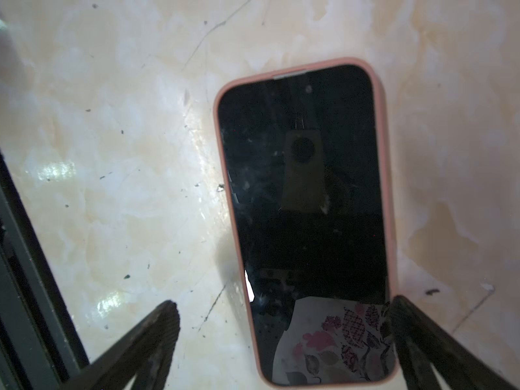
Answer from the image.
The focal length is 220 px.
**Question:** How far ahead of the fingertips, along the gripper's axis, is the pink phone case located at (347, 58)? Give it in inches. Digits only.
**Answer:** 2

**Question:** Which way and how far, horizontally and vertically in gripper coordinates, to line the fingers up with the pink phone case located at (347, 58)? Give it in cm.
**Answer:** right by 3, up by 9

